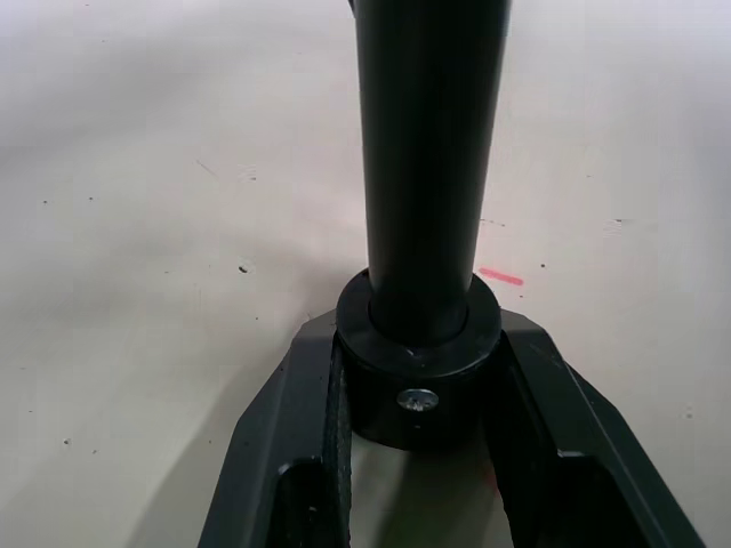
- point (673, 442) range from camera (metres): 0.093
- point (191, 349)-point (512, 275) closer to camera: point (191, 349)
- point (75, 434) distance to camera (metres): 0.090
